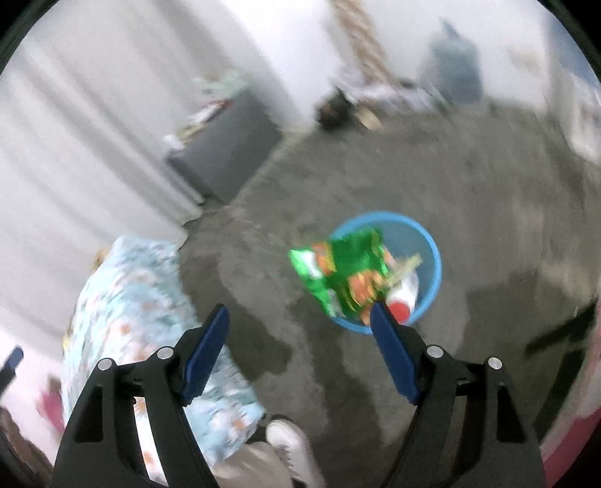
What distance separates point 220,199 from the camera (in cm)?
121.9

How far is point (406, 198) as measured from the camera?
737 millimetres

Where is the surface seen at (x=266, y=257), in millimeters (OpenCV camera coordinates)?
(-128, 32, 905)

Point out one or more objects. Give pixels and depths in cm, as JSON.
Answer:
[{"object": "blue waste basket", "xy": [429, 247], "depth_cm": 39.8}, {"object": "white shoe", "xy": [290, 442], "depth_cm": 45.6}, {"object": "green snack bag", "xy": [338, 270], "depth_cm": 46.7}, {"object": "floral blue cover", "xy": [130, 311], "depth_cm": 28.6}, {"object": "red cap", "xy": [399, 309], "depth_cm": 37.7}]

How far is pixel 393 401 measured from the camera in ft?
1.530

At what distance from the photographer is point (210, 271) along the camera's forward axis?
40.49 inches

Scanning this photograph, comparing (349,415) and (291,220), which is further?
(291,220)

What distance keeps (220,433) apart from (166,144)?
1456 mm

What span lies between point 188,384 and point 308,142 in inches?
52.04

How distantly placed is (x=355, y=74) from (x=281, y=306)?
4.520ft

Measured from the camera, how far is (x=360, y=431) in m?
0.458

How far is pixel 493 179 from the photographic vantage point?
58.9 cm

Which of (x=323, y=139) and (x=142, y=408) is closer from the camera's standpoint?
(x=142, y=408)

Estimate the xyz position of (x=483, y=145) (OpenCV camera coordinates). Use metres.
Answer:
(0.772, -0.436, 0.665)

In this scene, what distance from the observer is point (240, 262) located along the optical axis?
96.2cm

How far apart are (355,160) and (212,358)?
1.013m

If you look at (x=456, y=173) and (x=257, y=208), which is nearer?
(x=456, y=173)

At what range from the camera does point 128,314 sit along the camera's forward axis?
0.279m
